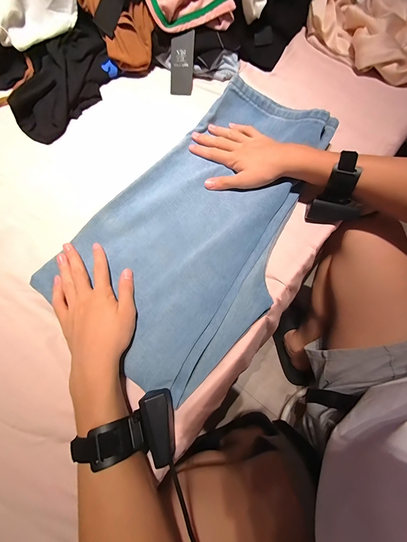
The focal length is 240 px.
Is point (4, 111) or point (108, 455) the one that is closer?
point (108, 455)

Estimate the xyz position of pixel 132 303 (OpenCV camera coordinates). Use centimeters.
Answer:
(-9.7, 4.4, 32.4)

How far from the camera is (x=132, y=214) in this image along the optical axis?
1.237ft

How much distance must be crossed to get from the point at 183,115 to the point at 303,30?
378mm

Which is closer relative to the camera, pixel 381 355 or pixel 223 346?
pixel 223 346

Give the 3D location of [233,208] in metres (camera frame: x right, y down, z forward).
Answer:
(0.047, -0.100, 0.379)

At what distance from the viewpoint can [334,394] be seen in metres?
0.467

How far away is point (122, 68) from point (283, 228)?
0.484 meters

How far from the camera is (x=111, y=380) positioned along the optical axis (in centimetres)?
26.3

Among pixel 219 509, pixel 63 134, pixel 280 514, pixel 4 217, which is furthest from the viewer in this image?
pixel 63 134

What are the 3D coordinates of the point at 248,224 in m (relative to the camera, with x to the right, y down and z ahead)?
(0.065, -0.067, 0.348)

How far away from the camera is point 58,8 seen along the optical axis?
1.524ft

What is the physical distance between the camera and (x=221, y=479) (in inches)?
13.43

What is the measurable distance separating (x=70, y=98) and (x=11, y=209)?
252 mm

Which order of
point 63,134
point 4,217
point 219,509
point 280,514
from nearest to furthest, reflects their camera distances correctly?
1. point 219,509
2. point 280,514
3. point 4,217
4. point 63,134

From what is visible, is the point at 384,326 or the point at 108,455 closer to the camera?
the point at 108,455

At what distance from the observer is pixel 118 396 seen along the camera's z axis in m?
0.265

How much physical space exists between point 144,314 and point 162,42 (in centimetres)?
54.5

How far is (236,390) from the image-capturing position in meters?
0.748

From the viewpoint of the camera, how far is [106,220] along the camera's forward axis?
1.220 feet

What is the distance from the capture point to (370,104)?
49.5cm

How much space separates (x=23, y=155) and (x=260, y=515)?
68.4 centimetres

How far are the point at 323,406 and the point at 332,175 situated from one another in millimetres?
431
